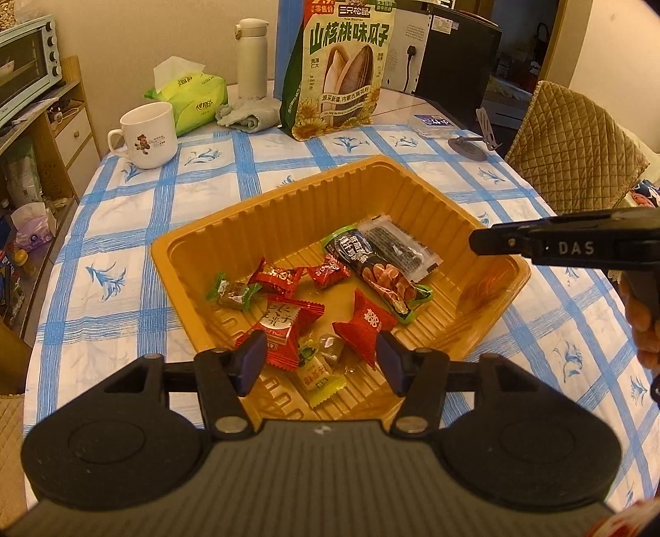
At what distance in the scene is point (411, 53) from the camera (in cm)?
81.3

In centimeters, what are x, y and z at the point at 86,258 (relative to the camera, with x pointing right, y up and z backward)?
(-27.4, 0.4, -28.1)

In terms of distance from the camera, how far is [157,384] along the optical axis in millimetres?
73

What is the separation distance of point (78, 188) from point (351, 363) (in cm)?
115.6

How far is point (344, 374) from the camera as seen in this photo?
0.234 metres

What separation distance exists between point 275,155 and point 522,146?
2.737 feet

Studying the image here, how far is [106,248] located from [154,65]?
0.971 metres

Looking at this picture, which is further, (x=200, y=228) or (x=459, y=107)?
(x=459, y=107)

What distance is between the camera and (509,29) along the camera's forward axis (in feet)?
8.947

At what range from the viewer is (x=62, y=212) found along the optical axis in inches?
29.36

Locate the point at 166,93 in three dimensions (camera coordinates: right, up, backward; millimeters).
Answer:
(-269, 291, -426)

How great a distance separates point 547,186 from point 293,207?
88.5 centimetres

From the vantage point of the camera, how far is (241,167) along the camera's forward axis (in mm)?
412

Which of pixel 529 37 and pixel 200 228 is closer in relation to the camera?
pixel 200 228

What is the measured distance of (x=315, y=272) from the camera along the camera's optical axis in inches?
10.98

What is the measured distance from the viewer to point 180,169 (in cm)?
40.5

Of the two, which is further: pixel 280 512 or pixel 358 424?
pixel 358 424
